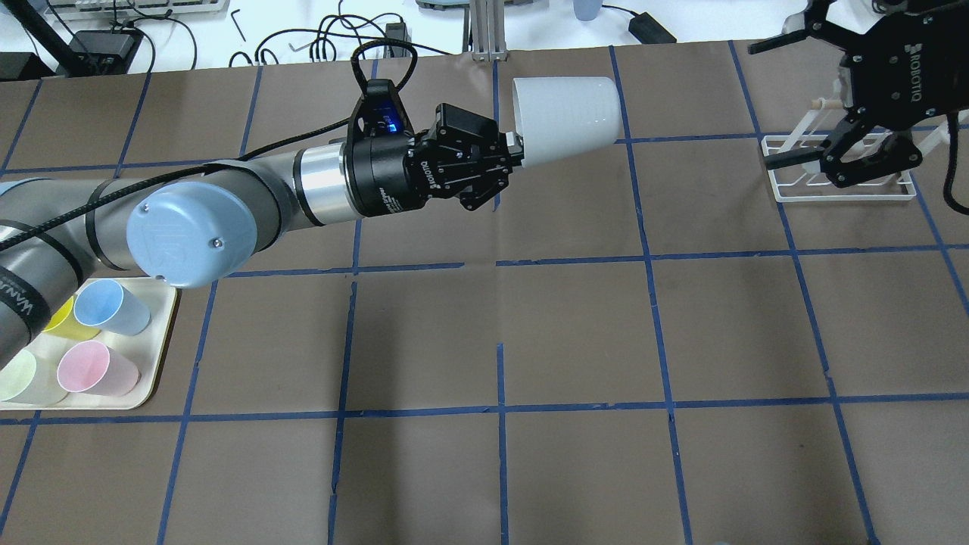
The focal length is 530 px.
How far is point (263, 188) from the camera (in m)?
0.452
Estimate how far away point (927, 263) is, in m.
0.843
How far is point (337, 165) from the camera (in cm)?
47.9
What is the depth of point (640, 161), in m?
0.950
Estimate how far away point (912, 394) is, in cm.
76.8
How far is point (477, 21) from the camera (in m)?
0.982
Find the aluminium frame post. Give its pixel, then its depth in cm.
(488, 29), 99.7 cm
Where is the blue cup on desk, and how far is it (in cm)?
(585, 10), 117.9 cm
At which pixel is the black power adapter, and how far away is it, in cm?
(646, 28), 115.5 cm
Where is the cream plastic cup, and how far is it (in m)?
(41, 385), 0.778 m
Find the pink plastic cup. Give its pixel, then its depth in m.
(87, 366), 0.805 m
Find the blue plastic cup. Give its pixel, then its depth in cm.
(106, 304), 85.0 cm
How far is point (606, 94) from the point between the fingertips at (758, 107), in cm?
12.4
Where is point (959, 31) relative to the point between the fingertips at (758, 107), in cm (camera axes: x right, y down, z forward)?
9.1, -2.5, -8.1
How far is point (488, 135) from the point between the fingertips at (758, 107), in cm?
22.1
